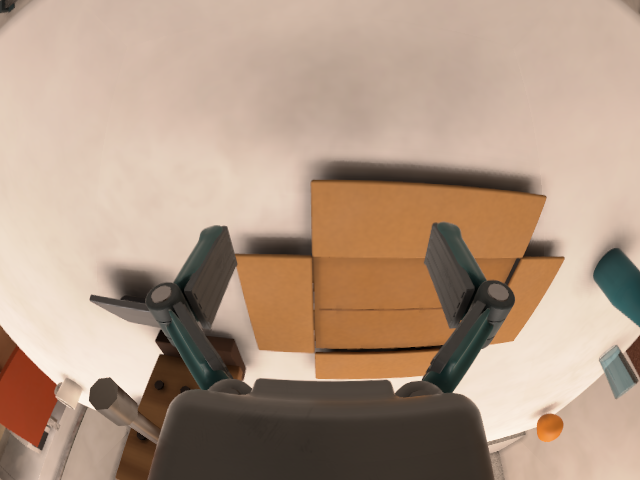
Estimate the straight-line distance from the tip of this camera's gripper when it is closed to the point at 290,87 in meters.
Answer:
0.098

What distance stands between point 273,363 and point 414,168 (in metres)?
0.280

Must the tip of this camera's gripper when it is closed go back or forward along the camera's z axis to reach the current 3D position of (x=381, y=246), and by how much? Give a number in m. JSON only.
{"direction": "forward", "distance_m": 0.062}

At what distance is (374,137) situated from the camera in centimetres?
17.2

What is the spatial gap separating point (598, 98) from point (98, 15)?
38.6 cm

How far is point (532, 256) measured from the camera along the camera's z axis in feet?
0.729

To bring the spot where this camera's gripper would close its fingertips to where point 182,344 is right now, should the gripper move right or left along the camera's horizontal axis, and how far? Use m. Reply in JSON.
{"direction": "left", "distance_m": 0.051}

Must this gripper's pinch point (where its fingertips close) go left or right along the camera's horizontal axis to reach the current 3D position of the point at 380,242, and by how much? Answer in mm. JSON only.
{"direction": "right", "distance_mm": 38}

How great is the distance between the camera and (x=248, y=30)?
0.438 feet

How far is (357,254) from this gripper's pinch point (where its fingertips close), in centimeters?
7.1

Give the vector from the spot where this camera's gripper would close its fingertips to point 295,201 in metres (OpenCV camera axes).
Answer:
(-0.022, -0.029, 0.065)

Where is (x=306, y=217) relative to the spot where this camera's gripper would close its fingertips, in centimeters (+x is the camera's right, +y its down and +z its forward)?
(-1.5, -1.8, 7.2)

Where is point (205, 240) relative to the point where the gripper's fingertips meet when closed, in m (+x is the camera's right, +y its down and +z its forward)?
(-0.056, -0.001, -0.016)

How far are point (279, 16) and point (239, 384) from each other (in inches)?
7.05

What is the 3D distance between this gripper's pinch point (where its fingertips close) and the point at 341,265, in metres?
0.086

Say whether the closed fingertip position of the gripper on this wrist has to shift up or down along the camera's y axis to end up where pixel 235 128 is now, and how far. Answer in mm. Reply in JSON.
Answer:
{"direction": "up", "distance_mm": 74}

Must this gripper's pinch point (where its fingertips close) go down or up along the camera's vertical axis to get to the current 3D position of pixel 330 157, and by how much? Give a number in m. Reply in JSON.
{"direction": "up", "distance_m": 0.056}

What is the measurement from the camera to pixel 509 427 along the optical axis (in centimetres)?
59.7

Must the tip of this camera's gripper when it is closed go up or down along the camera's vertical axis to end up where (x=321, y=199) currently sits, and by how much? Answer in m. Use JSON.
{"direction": "up", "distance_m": 0.027}

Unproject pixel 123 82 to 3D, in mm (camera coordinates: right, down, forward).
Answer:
(-139, -112, 146)
